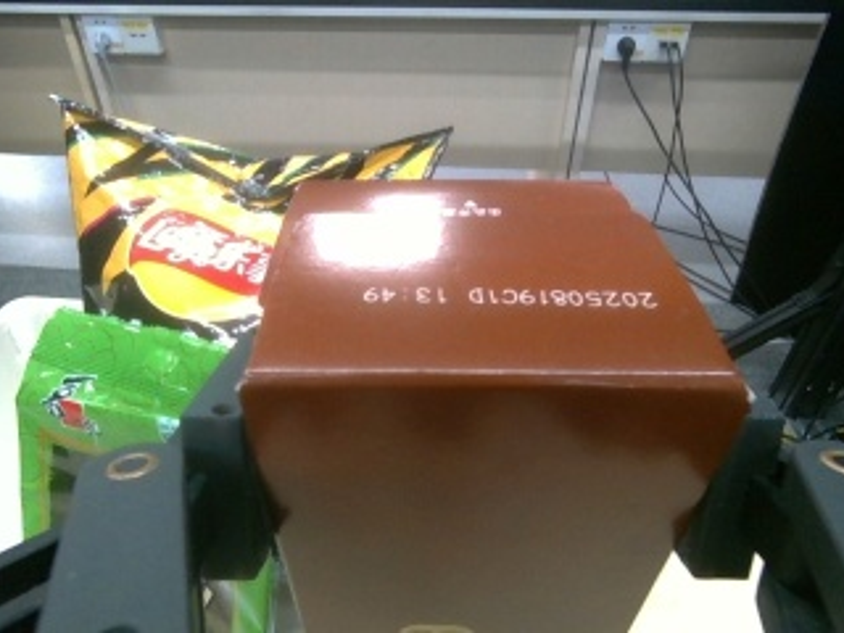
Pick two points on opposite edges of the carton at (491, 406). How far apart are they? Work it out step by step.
Physical size ≈ 5.8 cm
Edge pixels: (243, 406), (747, 406)
Apparent size = 747 - 243 = 504 px
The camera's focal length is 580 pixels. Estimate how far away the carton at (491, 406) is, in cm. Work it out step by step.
Depth = focal length · physical size / apparent size = 580 · 5.8 / 504 = 6.7 cm
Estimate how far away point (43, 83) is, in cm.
140.1
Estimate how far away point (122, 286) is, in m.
0.20
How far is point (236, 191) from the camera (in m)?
0.23
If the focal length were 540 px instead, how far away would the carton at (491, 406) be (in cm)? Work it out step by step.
Depth = focal length · physical size / apparent size = 540 · 5.8 / 504 = 6.2 cm
